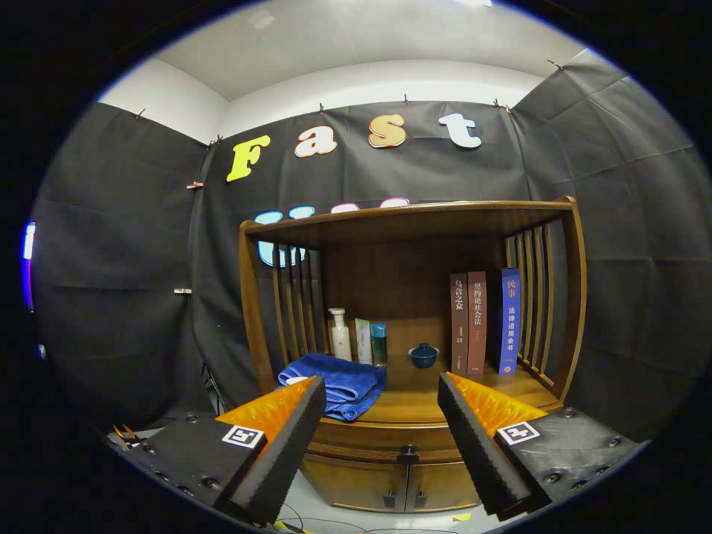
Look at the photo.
the teal bottle near (380, 343) z-depth:
56.4 cm.
camera-to-white pump bottle near (340, 335) distance:
58.5 cm.
the bench near (412, 404) distance from viewpoint:
36.7 cm.
the spot at pixel (385, 440) or the cabinet near (412, 325) farther away:
The cabinet near (412, 325).
sensor-to-drawer near (386, 437) distance:
29.6 cm.
